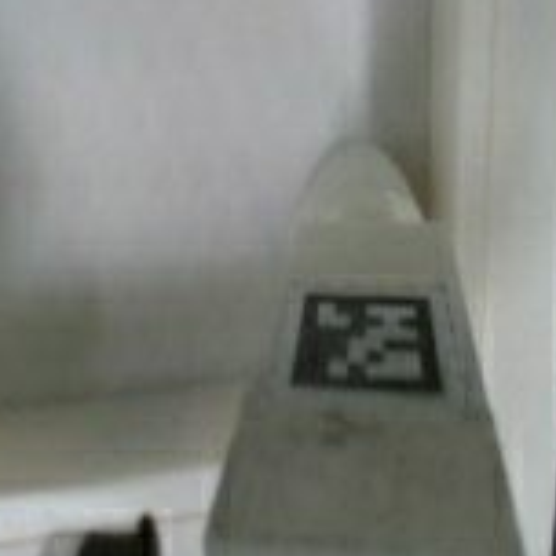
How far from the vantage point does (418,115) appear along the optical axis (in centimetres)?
14.6

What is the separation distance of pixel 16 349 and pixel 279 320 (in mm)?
98

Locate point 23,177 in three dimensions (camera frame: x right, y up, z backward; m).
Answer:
(-0.063, 0.014, -0.149)

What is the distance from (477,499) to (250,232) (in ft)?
0.323

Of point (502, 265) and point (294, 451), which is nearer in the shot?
point (294, 451)

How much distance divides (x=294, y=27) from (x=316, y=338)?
7.0 centimetres

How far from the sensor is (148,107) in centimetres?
14.6

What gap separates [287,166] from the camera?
149mm

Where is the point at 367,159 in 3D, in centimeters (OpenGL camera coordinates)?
(2.2, 1.6, -14.0)

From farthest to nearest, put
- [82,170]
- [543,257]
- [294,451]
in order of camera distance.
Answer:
[82,170] > [543,257] > [294,451]

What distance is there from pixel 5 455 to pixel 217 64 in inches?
2.95

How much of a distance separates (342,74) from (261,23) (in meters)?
0.021

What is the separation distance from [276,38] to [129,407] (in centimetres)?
6.6

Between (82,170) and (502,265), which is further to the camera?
(82,170)

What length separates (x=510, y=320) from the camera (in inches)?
5.10

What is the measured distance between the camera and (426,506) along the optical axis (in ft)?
0.197

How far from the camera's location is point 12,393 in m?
0.161

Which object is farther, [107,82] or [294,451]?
[107,82]

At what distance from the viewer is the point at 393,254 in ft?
0.335

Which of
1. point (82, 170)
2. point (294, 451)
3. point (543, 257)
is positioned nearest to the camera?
point (294, 451)

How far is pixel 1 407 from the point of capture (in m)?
0.161

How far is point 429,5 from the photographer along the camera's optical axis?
0.140 m

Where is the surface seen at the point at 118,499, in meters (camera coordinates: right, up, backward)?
(-0.037, -0.029, -0.138)
